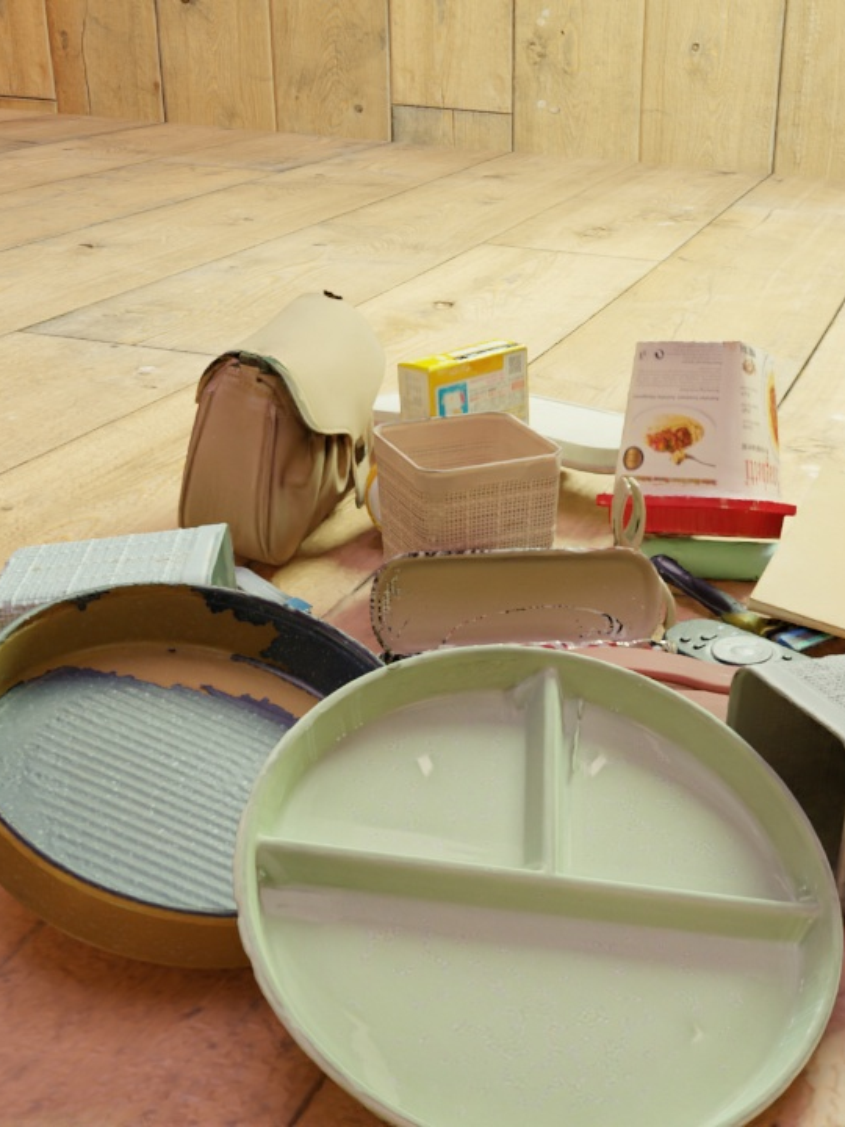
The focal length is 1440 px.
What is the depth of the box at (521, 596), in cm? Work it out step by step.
Edge pixels: (368, 608), (671, 592)
Physical span ≈ 16.4 cm
Span in pixels = √((671 - 368)² + (608 - 592)²) = 303 px
Distance = focal length · physical span / span in pixels = 1440 · 16.4 / 303 = 77.9 cm
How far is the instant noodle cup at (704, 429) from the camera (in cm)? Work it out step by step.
Edge pixels: (704, 342), (704, 537)
Physical span ≈ 12.8 cm
Span in pixels = 537 - 342 = 195 px
Distance = focal length · physical span / span in pixels = 1440 · 12.8 / 195 = 94.5 cm
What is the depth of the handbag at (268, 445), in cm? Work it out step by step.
Edge pixels: (318, 290), (256, 564)
Physical span ≈ 18.5 cm
Span in pixels = √((318 - 256)² + (564 - 290)²) = 281 px
Distance = focal length · physical span / span in pixels = 1440 · 18.5 / 281 = 94.8 cm
